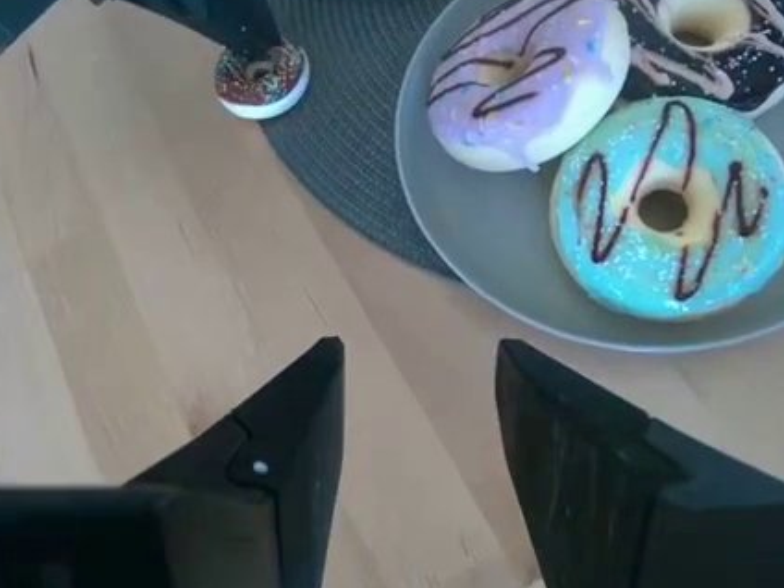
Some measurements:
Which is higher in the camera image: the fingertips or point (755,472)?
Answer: the fingertips
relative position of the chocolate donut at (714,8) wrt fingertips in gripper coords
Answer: right 12.8 cm / up 7.2 cm / forward 17.0 cm
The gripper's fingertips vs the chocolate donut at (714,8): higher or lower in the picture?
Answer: lower
